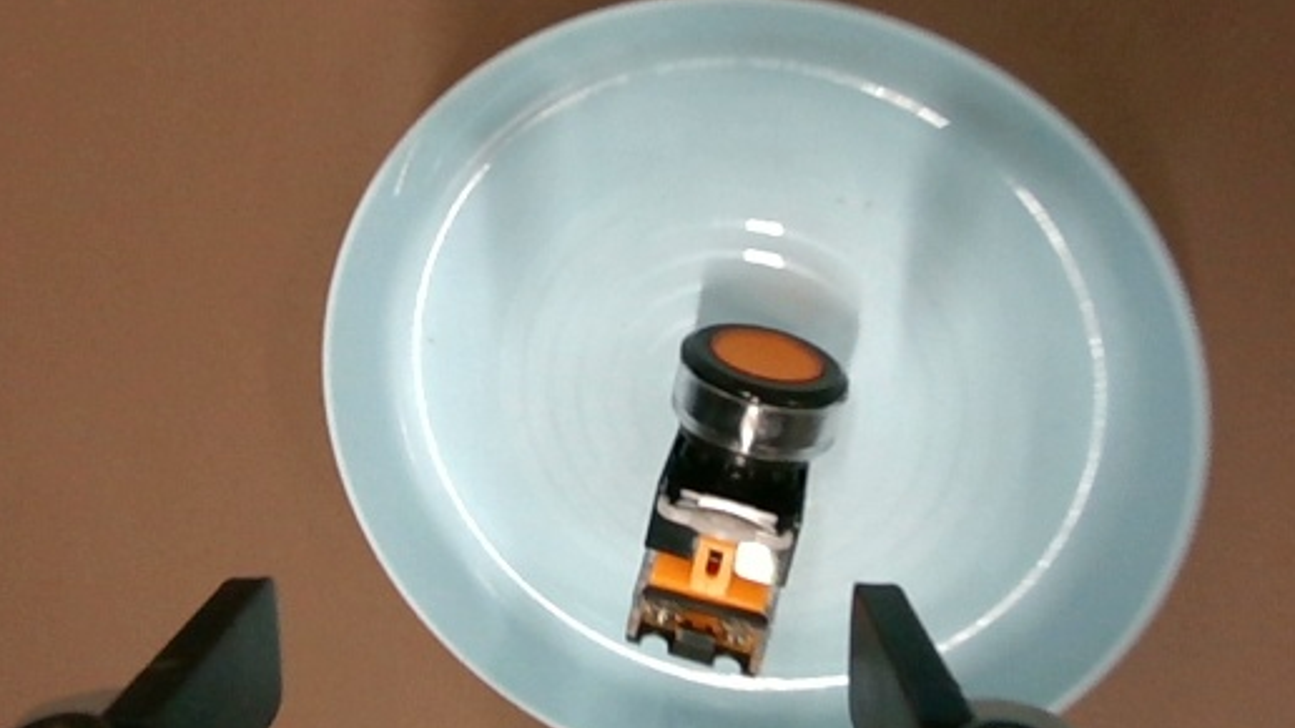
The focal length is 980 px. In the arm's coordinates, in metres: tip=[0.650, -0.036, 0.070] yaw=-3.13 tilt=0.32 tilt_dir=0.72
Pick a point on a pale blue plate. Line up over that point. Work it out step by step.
Pale blue plate: pixel (520, 412)
Spot straight below the gripper: (647, 460)
Gap right in the picture ≈ -0.030 m
Gap up in the picture ≈ 0.010 m
Picture right, in the arm's axes = (cos(yaw), sin(yaw)) = (cos(-3.13), sin(-3.13)) = (-1.000, -0.012)
Picture up, in the arm's axes = (-sin(yaw), cos(yaw)) = (0.012, -1.000)
Move = gap right × picture right + gap up × picture up = -0.030 × (-1.000, -0.012) + 0.010 × (0.012, -1.000) = (0.030, -0.010) m
Target = tip + move = (0.650, -0.036) + (0.030, -0.010) = (0.680, -0.046) m
Distance to move = √(0.030² + (-0.010)²) = 0.032 m
Lined up before the move (within 0.02 m)? 0.032 ≥ 0.02, so no
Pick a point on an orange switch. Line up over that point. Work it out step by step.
Orange switch: pixel (736, 488)
Spot straight below the gripper: (647, 460)
Gap right in the picture ≈ 0.024 m
Gap up in the picture ≈ 0.012 m (measured in the arm's xy plane; from this camera angle, the point appears below the landing spot)
Picture right, in the arm's axes = (cos(yaw), sin(yaw)) = (cos(-3.13), sin(-3.13)) = (-1.000, -0.012)
Picture up, in the arm's axes = (-sin(yaw), cos(yaw)) = (0.012, -1.000)
Move = gap right × picture right + gap up × picture up = 0.024 × (-1.000, -0.012) + 0.012 × (0.012, -1.000) = (-0.024, -0.012) m
Target = tip + move = (0.650, -0.036) + (-0.024, -0.012) = (0.626, -0.048) m
Distance to move = √((-0.024)² + (-0.012)²) = 0.027 m
Lined up before the move (within 0.02 m)? 0.027 ≥ 0.02, so no
